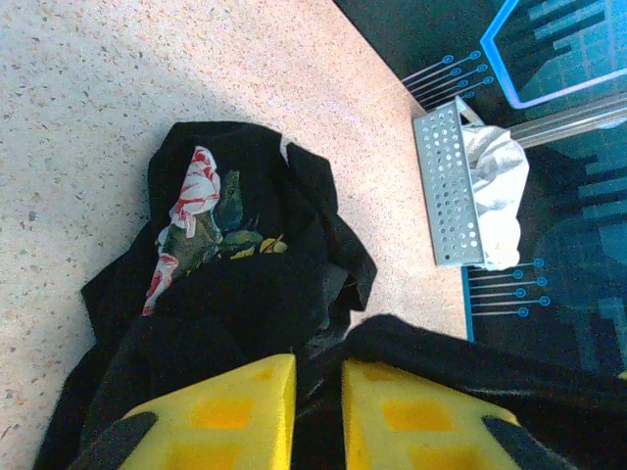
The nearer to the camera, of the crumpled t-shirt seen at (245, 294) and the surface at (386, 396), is the surface at (386, 396).
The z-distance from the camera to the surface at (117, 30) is 261 millimeters.
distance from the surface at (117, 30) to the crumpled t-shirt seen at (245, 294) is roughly 205 millimeters
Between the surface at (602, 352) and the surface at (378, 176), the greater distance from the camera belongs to the surface at (602, 352).
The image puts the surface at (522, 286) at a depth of 736 millimeters.
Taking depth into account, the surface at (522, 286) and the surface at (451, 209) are 252 millimeters apart.
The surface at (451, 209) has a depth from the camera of 630 millimeters.
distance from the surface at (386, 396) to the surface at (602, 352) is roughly 756 millimeters
